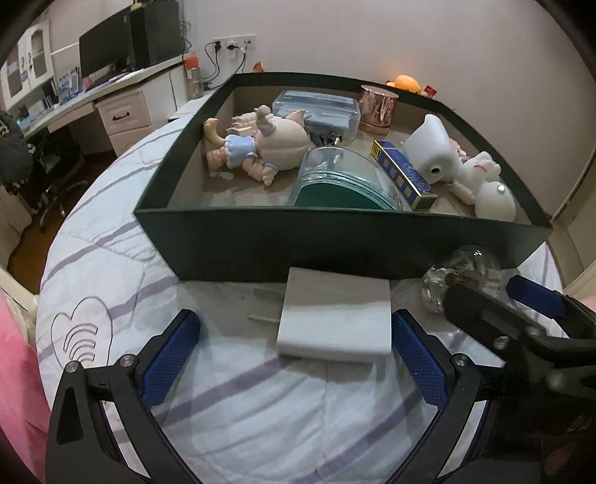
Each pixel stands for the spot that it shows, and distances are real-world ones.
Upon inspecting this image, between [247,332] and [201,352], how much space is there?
25 millimetres

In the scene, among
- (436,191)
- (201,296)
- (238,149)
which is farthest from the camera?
(436,191)

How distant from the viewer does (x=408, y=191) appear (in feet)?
0.523

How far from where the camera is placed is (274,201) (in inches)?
6.10

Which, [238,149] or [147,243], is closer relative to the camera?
[147,243]

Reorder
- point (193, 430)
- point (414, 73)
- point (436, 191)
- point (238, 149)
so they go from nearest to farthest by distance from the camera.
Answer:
point (193, 430) → point (238, 149) → point (436, 191) → point (414, 73)

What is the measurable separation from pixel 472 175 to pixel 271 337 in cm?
20.2

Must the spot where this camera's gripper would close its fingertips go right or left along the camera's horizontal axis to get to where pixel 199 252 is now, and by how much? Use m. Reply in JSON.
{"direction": "left", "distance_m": 0.041}

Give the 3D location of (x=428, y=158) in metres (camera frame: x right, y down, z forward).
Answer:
(0.112, -0.072, 0.155)

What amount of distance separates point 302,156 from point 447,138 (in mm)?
132

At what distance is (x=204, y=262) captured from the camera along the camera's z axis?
10.3cm

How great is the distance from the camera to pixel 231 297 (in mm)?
114

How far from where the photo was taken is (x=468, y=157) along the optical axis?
0.617ft

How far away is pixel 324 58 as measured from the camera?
92.6 cm

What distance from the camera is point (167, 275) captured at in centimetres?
11.8

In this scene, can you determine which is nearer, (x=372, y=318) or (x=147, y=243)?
(x=372, y=318)

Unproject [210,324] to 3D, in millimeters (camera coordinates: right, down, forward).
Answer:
(-41, 39, 105)

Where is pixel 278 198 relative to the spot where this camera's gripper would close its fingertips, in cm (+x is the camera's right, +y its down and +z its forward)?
(-1.0, -6.7, 2.7)

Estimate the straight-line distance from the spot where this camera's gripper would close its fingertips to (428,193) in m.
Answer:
0.129

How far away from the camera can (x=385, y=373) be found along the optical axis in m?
0.093

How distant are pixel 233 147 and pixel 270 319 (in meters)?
0.118

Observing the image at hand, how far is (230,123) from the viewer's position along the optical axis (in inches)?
8.49

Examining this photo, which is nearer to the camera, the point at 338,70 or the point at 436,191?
the point at 436,191

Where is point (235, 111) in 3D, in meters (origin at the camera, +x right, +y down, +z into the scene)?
(-0.068, -0.160, 0.234)

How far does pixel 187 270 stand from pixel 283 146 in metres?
0.103

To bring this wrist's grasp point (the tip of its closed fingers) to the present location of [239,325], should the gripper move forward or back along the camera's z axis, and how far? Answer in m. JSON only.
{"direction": "back", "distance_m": 0.025}

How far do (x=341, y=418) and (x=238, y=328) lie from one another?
66 millimetres
